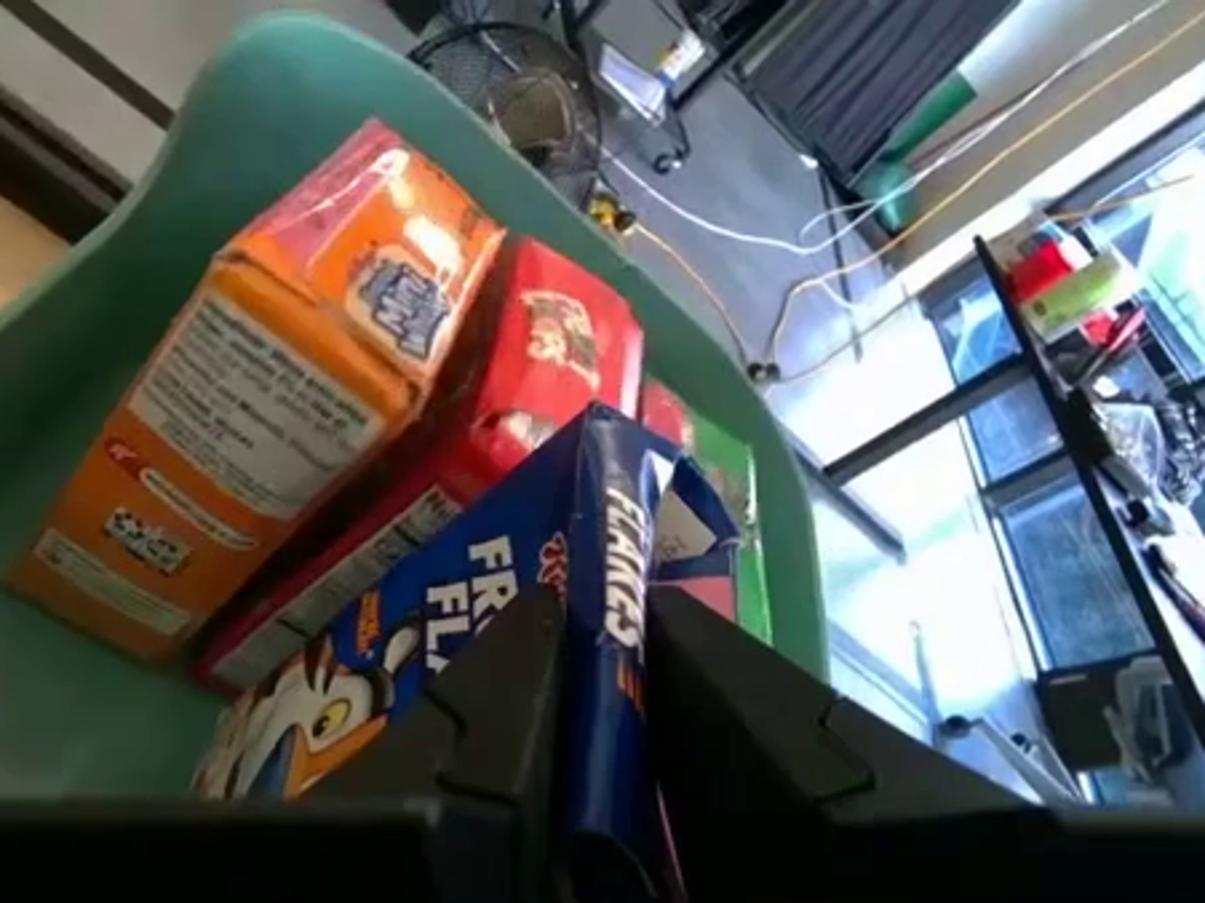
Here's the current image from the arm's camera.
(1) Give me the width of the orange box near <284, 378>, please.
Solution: It's about 3.9 cm across.
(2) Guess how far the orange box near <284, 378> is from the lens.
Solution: About 14.6 cm.
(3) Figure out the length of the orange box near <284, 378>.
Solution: Roughly 13.2 cm.
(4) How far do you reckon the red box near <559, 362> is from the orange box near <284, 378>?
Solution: About 5.2 cm, straight-line.
